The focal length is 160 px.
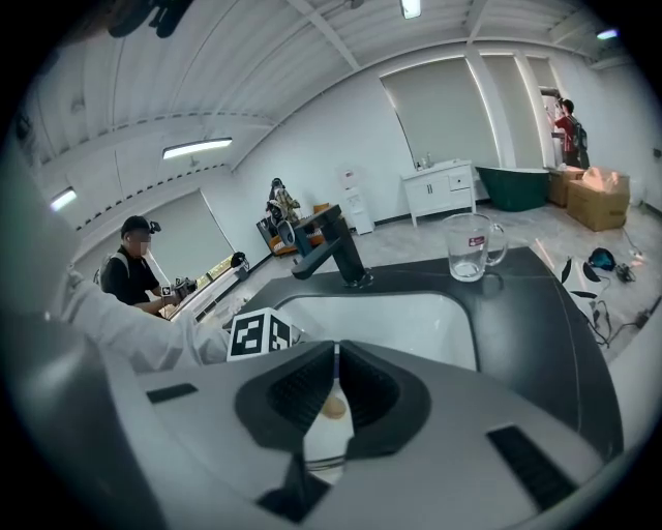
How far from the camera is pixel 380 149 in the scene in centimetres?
217.0

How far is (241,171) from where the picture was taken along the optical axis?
3.18 metres

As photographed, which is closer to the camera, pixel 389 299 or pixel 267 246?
pixel 389 299

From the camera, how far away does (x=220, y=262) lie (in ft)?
10.29

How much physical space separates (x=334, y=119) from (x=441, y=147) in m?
1.81

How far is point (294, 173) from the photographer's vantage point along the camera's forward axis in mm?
2867

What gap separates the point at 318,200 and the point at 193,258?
116.82 inches

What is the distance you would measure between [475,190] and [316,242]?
2.91 metres

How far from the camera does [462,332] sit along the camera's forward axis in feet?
0.61

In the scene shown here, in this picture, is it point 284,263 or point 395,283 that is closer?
point 395,283

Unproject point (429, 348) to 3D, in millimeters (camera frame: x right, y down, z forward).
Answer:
(185, 169, 262)

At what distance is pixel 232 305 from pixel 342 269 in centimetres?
95.0

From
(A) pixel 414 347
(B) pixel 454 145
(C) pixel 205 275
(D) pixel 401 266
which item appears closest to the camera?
(A) pixel 414 347

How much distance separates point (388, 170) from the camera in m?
2.32

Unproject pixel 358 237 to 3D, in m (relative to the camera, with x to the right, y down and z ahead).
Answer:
(0.393, -0.482, 2.824)

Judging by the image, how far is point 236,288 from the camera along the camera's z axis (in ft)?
10.41

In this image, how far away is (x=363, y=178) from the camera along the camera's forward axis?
99.74 inches

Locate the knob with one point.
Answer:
(333,407)
